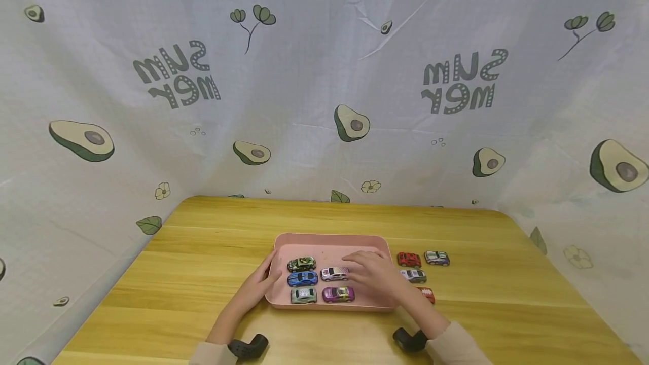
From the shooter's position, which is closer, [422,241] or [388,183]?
[422,241]

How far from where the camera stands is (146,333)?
417 millimetres

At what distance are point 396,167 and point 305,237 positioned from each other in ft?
1.04

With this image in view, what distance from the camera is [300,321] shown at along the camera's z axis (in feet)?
1.47

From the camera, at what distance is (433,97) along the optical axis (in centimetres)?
51.8

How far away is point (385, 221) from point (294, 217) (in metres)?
0.26

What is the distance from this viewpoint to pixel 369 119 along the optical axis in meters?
0.55

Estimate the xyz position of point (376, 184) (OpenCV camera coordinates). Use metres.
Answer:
(0.179, 0.009, 0.683)

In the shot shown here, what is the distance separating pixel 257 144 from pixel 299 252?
0.32 metres

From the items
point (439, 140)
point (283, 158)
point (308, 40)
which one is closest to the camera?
point (308, 40)

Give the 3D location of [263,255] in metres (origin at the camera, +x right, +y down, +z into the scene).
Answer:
(-0.123, 0.195, 0.568)

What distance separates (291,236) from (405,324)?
31.0 cm

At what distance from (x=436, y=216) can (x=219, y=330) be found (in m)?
0.61

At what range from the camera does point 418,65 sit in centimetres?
47.7

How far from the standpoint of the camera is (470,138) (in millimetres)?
564

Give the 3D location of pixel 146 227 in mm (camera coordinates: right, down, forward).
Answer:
(-421, 125, 592)

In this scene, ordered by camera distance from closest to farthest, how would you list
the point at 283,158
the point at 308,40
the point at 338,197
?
1. the point at 308,40
2. the point at 283,158
3. the point at 338,197

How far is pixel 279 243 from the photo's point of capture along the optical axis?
1.923ft

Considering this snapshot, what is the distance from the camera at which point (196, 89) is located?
536 mm

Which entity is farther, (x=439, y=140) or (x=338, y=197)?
(x=338, y=197)

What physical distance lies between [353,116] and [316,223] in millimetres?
325

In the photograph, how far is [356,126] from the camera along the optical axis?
1.832 feet

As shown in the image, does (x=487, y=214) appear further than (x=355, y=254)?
Yes
